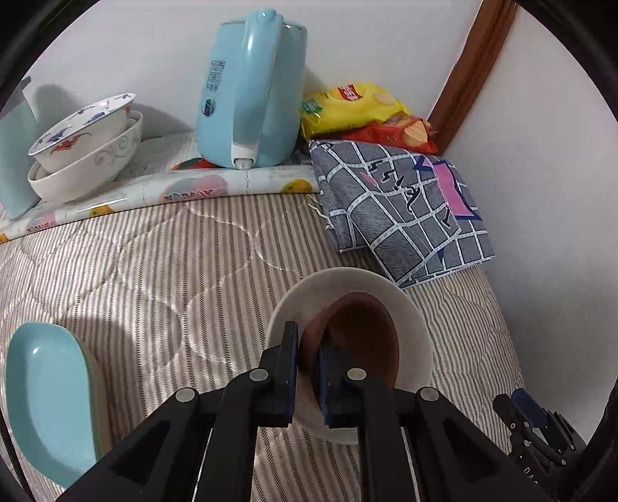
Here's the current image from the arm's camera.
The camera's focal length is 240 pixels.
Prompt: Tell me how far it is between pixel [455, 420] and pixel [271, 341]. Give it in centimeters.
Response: Roughly 10.3 centimeters

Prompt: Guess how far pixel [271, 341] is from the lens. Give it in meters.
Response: Roughly 0.130 meters

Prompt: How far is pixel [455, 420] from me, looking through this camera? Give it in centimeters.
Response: Roughly 4.9 centimeters

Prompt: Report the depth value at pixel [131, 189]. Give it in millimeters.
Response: Roughly 207 millimeters

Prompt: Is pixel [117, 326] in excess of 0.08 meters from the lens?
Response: Yep

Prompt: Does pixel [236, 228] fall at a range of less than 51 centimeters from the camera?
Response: Yep

